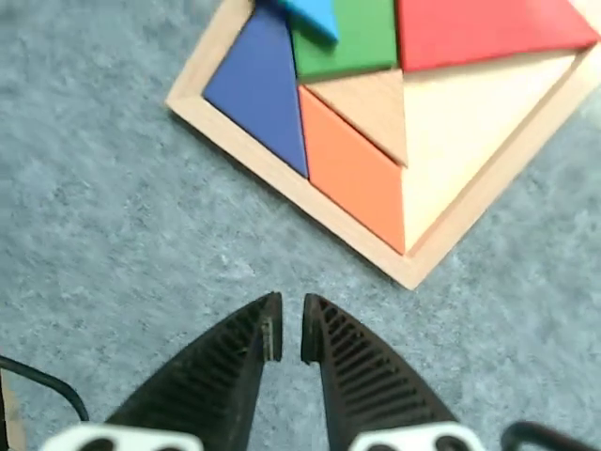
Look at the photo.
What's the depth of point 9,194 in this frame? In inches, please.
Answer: ~6.9 inches.
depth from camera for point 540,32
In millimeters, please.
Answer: ~146 millimeters.
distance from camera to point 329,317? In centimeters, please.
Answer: ~11.7 centimeters.
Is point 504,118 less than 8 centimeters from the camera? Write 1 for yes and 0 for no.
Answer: 0
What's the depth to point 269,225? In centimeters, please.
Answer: ~17.8 centimeters.
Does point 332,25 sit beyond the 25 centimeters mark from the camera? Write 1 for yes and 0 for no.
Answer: 0
